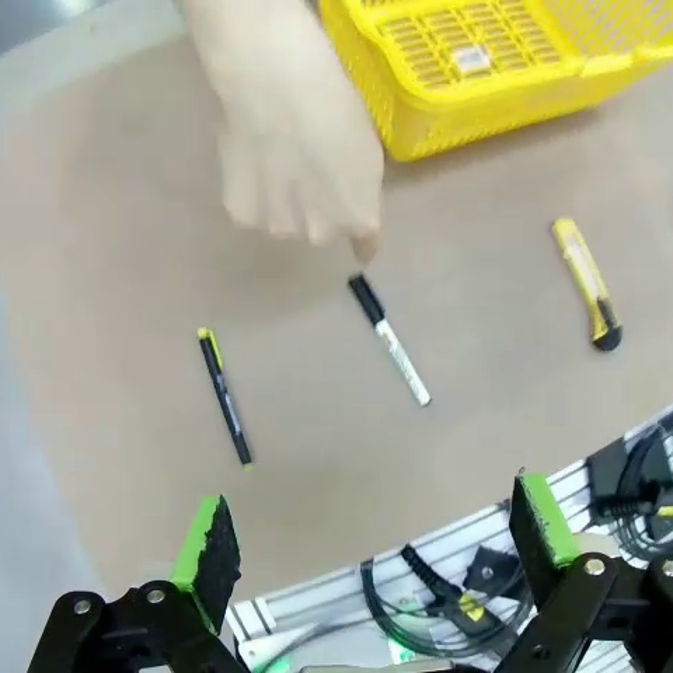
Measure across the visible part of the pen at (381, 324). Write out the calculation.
Real size ≈ 13.4 cm
Edge pixels: (354, 277), (428, 403)
Size in pixels = sqrt((428 - 354)^2 + (403 - 277)^2) = 146 px
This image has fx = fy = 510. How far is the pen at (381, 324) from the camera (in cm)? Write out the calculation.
Distance from the camera = focal length * real size / size in pixels = 510 * 13.4 / 146 = 46.8 cm
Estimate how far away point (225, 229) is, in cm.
46.7
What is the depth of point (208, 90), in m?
0.48
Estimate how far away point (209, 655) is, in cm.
8.0
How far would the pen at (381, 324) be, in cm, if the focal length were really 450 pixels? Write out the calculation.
Distance from the camera = focal length * real size / size in pixels = 450 * 13.4 / 146 = 41.3 cm
